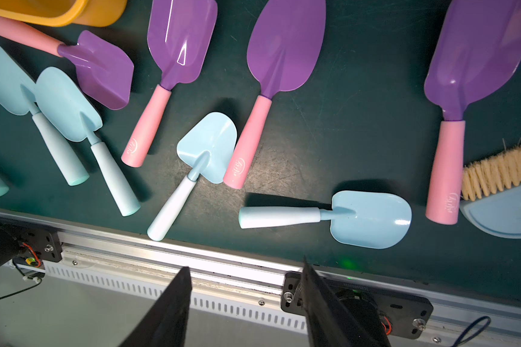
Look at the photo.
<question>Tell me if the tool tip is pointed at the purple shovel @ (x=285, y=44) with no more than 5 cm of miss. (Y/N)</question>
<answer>N</answer>
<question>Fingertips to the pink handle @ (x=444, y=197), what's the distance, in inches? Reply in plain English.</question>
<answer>Right now, the pink handle @ (x=444, y=197) is 9.4 in from the gripper tips.</answer>
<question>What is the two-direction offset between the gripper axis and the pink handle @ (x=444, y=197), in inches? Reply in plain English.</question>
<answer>To center the pink handle @ (x=444, y=197) on the tool axis, the gripper moves 8.2 in right and 1.3 in down.</answer>
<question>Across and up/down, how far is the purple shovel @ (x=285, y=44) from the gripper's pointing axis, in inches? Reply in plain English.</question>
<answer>The alignment correction needed for the purple shovel @ (x=285, y=44) in the tool frame is 1.7 in right and 3.9 in up.</answer>
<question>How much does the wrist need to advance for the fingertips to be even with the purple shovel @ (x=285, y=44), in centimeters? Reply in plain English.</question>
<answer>The forward distance from the fingertips along the approach axis to the purple shovel @ (x=285, y=44) is 17.7 cm.</answer>
